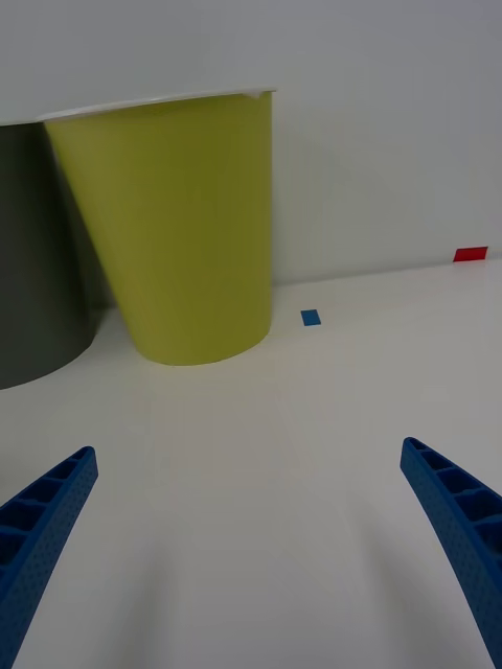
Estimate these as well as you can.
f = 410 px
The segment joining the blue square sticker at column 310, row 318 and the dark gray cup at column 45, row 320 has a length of 0.276 m.
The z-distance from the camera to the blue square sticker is 0.465 m.
